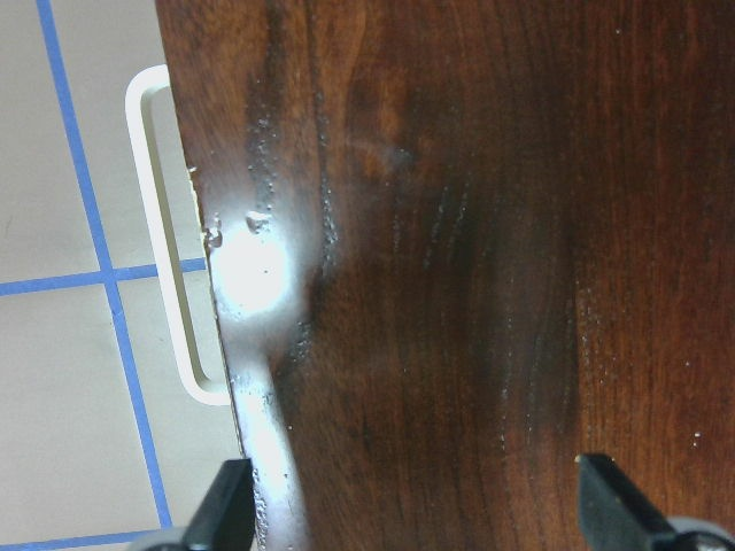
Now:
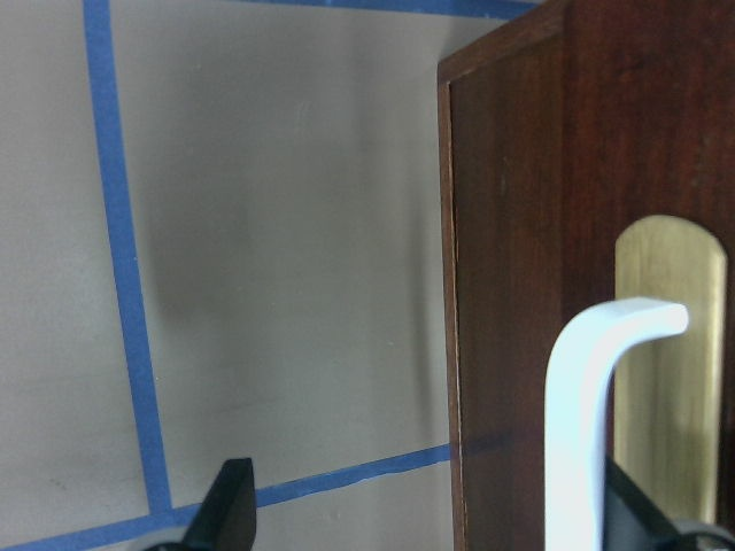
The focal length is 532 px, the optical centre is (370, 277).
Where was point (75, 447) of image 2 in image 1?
[58, 228]
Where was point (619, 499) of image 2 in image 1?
on the gripper
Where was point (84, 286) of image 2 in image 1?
[52, 134]
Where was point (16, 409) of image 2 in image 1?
[28, 204]
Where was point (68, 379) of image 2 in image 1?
[50, 188]
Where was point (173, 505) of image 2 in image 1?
[115, 268]
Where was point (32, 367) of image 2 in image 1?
[32, 181]
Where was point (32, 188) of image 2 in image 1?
[20, 79]
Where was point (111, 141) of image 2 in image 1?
[55, 47]
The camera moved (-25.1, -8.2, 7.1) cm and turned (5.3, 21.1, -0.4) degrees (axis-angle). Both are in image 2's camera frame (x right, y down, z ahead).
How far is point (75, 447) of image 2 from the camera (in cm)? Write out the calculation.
In image 1: (58, 228)
Lens distortion: small
With the camera's turn undone = (58, 228) rotated by (-5.3, -21.1, 0.4) degrees = (-295, 265)
Parallax in x = -295 - 75 = -370 px
Pixels from centre = -295 - 370 = -665 px
Depth = (focal length × move right - pixels from centre × move ahead) / parallax = (532 × (-25.1) - (-665) × 7.1) / (-370) = (-13353.2 - (-4721.5)) / (-370) = -8631.7 / (-370) = 23.3 cm
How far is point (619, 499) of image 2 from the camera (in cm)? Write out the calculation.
In image 1: it moves with the camera, so can't triangulate
Estimated depth ≈ 12.0 cm
